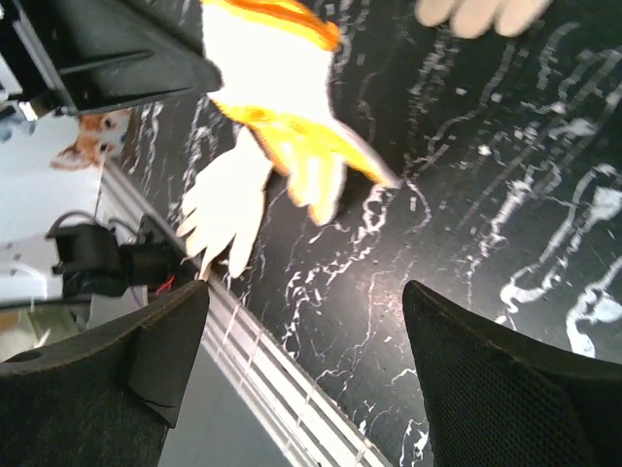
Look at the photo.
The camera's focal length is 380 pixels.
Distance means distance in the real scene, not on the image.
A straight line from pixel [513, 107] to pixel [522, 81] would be 1.7 cm long.
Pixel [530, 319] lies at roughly 24.8 cm from the camera.
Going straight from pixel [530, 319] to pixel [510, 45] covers 18.4 cm.
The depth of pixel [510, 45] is 25.6 cm.
